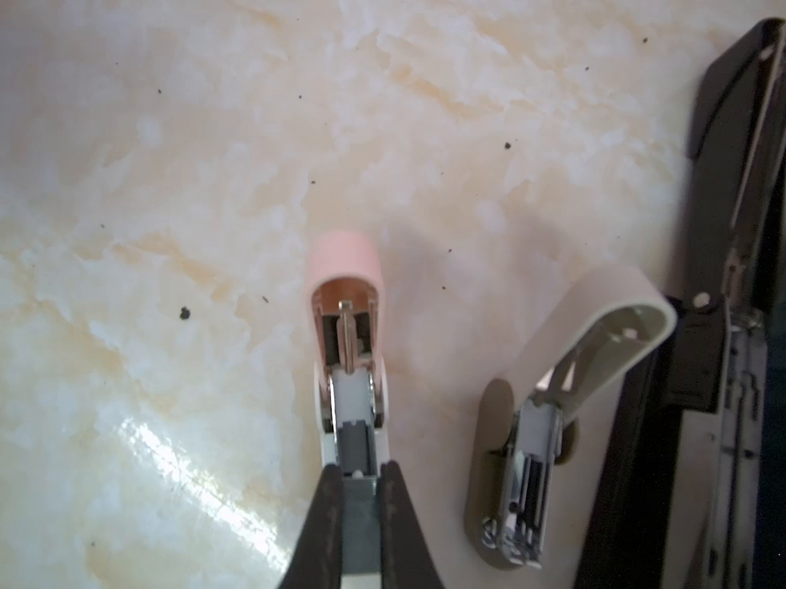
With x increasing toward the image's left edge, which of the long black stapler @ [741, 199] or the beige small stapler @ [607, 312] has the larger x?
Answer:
the beige small stapler
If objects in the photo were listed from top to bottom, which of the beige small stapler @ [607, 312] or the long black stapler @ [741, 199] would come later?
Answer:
the beige small stapler
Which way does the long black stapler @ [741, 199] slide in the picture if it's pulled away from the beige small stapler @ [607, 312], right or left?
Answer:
right
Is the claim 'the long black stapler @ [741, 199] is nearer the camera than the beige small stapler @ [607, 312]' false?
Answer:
yes
